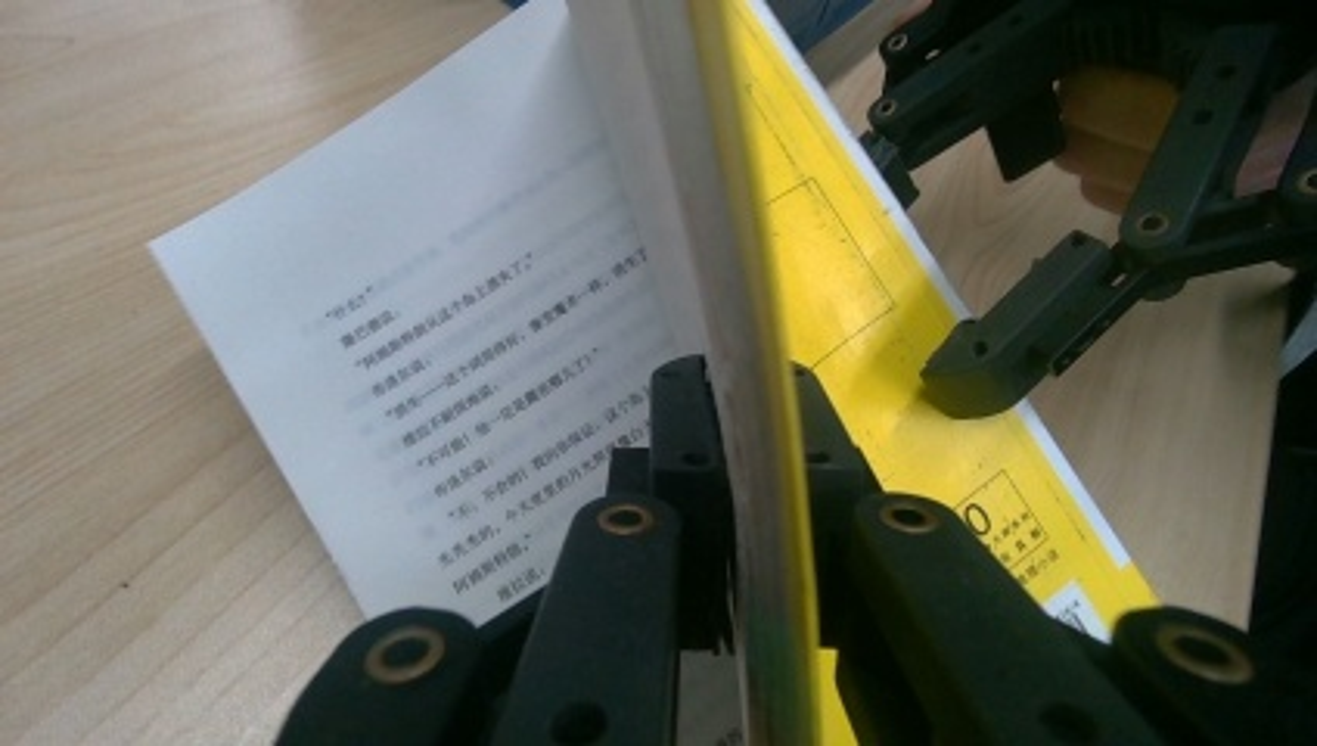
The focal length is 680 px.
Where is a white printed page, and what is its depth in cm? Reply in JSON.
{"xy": [414, 287], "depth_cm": 14.8}
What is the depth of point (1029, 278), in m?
0.142
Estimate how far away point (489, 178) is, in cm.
15.4
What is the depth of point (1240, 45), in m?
0.135
